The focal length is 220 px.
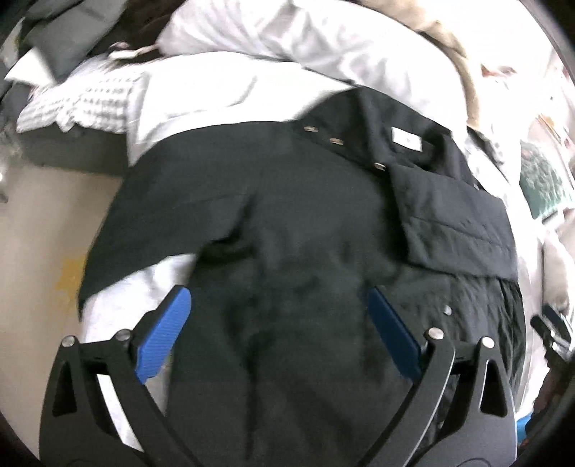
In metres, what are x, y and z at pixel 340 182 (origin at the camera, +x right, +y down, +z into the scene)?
(0.076, -0.058, 0.261)

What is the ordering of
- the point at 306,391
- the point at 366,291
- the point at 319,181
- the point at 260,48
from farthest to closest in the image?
1. the point at 260,48
2. the point at 319,181
3. the point at 366,291
4. the point at 306,391

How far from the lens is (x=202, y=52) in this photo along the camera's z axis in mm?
364

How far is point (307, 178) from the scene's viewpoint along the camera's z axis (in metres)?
0.252

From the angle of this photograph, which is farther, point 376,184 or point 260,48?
point 260,48

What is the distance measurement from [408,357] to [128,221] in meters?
0.237

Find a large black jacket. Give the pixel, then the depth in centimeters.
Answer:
(298,222), 21.9 centimeters

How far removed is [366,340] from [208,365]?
13.9cm

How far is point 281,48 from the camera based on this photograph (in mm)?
348

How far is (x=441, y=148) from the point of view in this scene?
0.318 m

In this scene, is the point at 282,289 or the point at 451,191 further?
the point at 451,191

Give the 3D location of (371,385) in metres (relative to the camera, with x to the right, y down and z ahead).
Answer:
(0.083, 0.141, 0.151)

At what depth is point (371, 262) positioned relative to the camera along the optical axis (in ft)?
0.698

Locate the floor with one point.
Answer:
(42, 222)

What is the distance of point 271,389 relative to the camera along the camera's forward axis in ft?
0.464

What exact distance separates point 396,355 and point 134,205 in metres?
0.239

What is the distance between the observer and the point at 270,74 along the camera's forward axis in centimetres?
35.3

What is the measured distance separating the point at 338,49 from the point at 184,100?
31.7cm

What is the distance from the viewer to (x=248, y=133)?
26.5 cm
